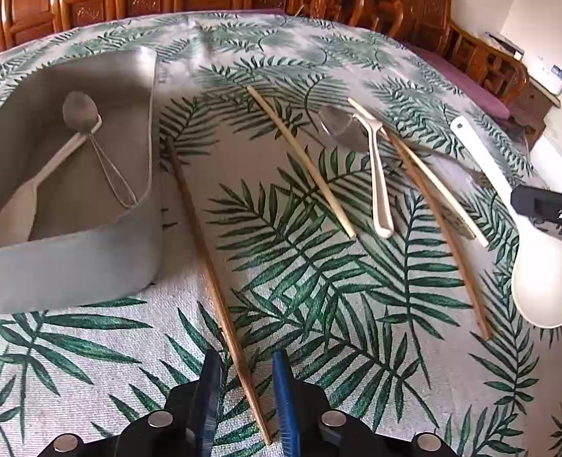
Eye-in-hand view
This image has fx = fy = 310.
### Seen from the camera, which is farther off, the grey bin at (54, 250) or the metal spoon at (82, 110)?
the metal spoon

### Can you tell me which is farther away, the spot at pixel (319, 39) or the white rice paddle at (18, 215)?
the spot at pixel (319, 39)

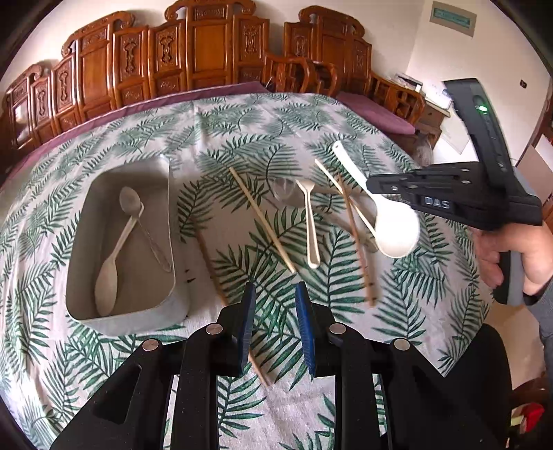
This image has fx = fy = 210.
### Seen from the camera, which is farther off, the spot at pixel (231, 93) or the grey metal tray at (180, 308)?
the spot at pixel (231, 93)

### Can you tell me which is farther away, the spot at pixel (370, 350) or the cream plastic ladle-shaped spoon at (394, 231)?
the cream plastic ladle-shaped spoon at (394, 231)

